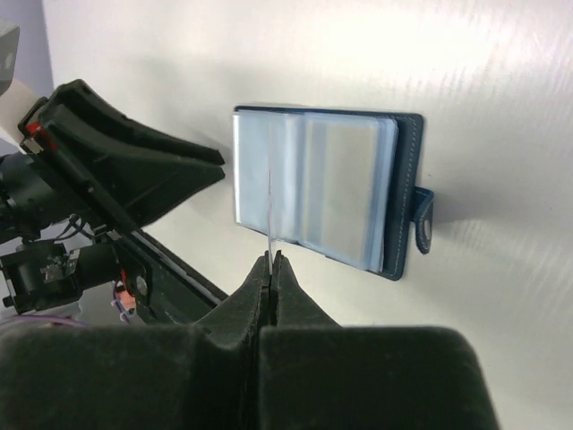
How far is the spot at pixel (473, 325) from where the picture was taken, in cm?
20.1 cm
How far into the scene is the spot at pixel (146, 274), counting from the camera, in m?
0.485 m
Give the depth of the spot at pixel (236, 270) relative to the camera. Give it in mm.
347 mm
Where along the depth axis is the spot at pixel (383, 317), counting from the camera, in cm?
24.2 cm
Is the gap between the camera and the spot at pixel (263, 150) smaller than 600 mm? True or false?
true
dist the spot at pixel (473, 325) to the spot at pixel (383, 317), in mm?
59 mm
